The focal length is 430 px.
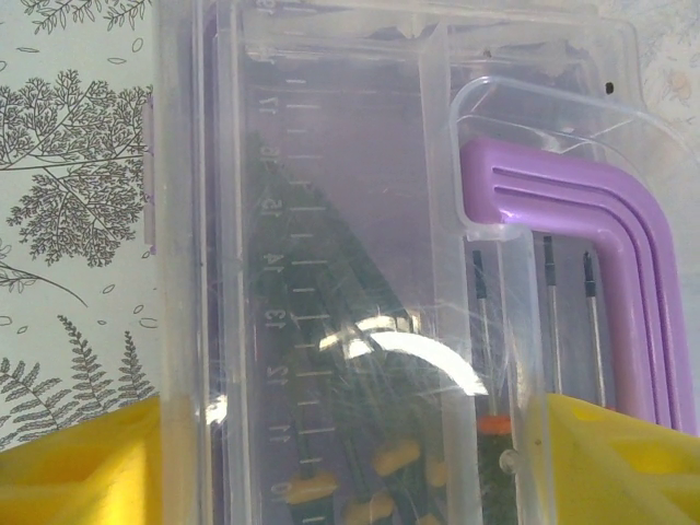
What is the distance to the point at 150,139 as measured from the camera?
189 mm

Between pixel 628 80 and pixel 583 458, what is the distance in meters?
0.254

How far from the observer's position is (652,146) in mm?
246

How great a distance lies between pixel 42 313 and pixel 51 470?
0.137 m

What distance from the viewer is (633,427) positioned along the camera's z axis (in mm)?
74

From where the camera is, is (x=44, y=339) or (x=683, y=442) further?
(x=44, y=339)

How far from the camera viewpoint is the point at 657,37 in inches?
9.79

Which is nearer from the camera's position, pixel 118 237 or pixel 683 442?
pixel 683 442

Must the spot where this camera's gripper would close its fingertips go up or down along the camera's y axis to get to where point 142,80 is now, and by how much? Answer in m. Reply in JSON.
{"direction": "up", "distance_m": 0.118}

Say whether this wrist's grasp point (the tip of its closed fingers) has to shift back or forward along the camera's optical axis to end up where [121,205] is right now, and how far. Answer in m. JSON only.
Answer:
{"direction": "forward", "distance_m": 0.093}

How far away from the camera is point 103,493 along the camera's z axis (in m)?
0.061

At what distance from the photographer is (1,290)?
176 mm

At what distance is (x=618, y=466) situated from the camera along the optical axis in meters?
0.062

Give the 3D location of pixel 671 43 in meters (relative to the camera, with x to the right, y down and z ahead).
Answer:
(0.188, -0.130, 0.250)

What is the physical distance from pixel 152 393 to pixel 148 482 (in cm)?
12.4

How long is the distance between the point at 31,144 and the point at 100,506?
0.182m

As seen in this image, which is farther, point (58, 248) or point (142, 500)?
point (58, 248)

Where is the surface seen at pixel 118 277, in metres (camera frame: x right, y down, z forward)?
(-0.103, 0.006, 0.185)

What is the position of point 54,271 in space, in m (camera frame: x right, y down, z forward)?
(-0.128, 0.004, 0.180)

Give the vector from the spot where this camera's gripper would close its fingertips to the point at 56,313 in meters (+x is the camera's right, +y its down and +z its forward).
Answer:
(-0.128, -0.013, 0.086)

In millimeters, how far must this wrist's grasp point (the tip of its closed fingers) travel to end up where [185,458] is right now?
37

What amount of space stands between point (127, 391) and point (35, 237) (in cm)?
7.6

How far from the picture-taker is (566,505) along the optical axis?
0.075 m

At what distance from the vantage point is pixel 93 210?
0.607 ft

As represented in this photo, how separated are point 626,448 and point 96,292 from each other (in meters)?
0.194
